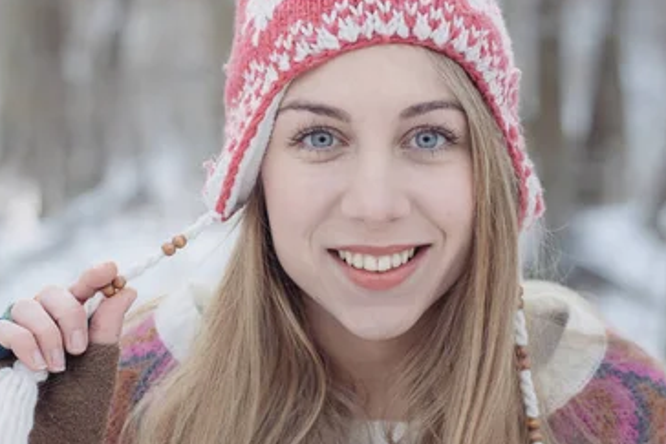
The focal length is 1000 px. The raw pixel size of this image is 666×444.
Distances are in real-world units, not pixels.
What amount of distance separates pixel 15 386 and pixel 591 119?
615cm

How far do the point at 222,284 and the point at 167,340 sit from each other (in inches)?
7.6

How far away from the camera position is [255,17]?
1.61 m

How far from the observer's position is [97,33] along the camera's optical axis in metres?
8.04

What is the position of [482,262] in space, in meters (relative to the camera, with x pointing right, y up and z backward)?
(0.24, -0.06, -1.61)

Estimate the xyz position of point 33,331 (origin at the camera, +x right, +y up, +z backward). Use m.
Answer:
(-0.43, -0.16, -1.42)

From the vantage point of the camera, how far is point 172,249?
1.54m

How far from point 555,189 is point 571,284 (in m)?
0.71

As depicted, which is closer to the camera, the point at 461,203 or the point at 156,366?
the point at 461,203

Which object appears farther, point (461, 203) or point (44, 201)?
point (44, 201)

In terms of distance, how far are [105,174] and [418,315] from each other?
299 inches

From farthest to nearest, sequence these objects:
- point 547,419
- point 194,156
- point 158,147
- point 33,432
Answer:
point 158,147 → point 194,156 → point 547,419 → point 33,432

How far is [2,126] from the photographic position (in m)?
7.98

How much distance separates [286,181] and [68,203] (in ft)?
22.3

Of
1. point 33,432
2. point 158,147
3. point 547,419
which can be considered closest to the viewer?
point 33,432

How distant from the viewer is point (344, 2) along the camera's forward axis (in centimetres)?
149

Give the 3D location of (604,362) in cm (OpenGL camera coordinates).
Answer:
(49, -25, -182)

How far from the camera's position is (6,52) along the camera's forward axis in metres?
7.13

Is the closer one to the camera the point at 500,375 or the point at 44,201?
the point at 500,375

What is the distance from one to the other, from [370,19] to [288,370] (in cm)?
63

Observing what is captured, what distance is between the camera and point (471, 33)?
1.54m

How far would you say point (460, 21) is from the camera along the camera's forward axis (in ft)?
5.01

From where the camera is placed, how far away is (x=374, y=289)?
5.11 feet
